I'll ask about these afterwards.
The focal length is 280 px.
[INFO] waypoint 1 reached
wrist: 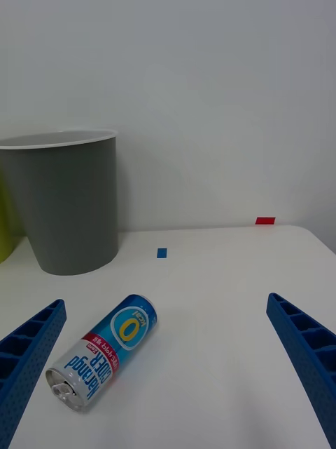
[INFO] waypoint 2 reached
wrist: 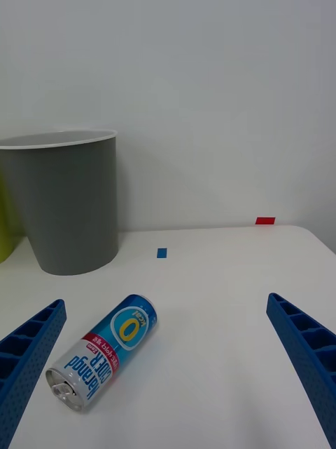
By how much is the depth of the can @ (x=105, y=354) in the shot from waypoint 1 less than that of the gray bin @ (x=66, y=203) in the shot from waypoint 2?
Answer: 5.5 inches
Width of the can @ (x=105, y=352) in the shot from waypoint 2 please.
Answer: 2.2 inches
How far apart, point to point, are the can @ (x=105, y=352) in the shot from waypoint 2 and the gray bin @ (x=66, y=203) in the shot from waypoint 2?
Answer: 9.3 inches
